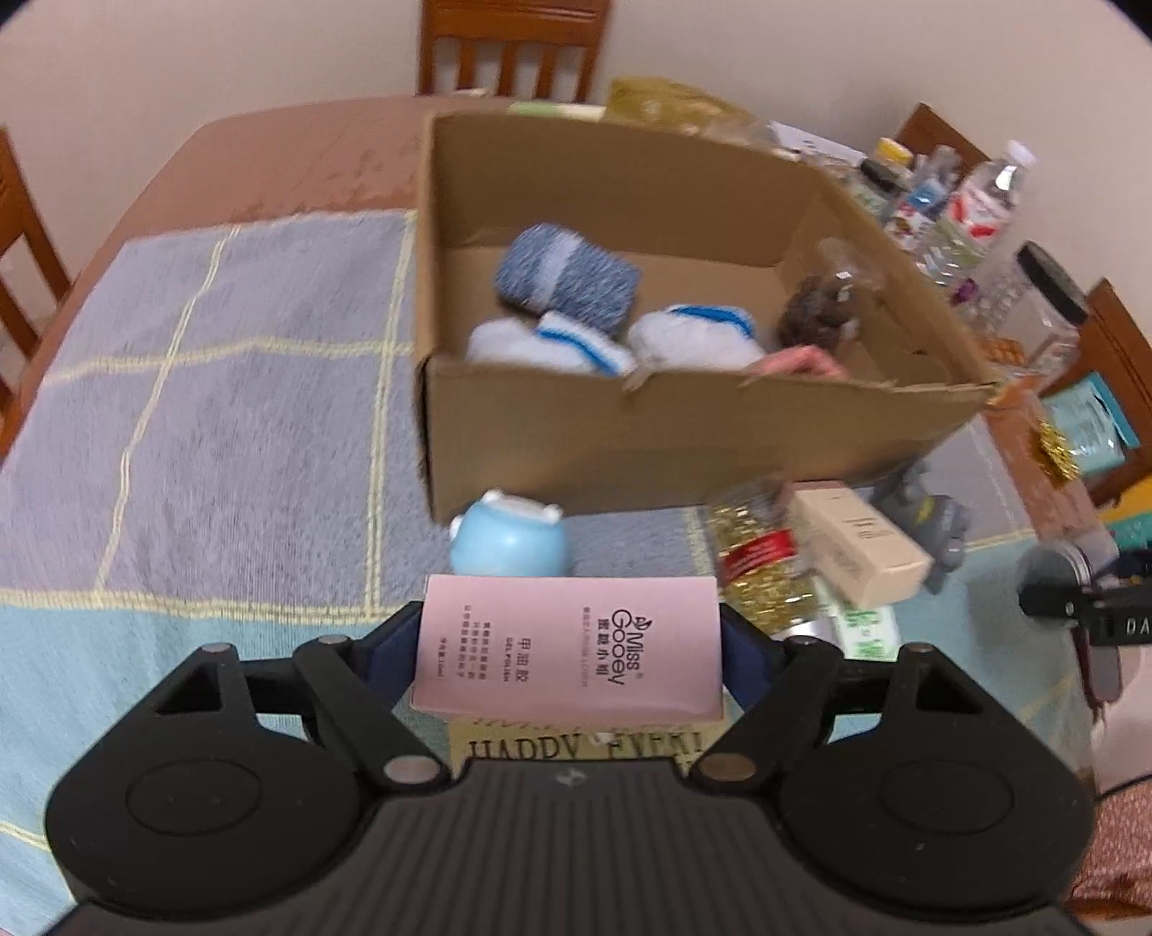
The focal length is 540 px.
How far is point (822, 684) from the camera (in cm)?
7.9
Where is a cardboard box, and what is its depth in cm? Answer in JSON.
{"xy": [718, 222], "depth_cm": 35.5}
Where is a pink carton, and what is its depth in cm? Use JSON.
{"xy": [561, 651], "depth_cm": 12.5}
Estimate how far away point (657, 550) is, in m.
0.251
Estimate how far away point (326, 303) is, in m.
0.292
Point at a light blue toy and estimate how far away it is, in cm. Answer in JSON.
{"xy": [505, 534], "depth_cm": 19.5}
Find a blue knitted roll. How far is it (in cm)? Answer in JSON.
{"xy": [549, 271], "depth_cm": 28.7}
